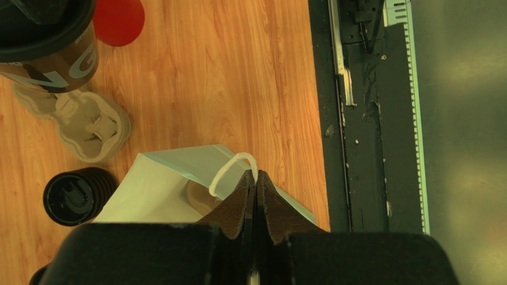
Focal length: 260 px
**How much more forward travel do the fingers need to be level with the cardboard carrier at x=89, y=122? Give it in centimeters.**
Projected onto the approach axis, the distance from the fingertips to the cardboard carrier at x=89, y=122 comes to 24.1 centimetres.

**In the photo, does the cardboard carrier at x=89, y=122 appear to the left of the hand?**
yes

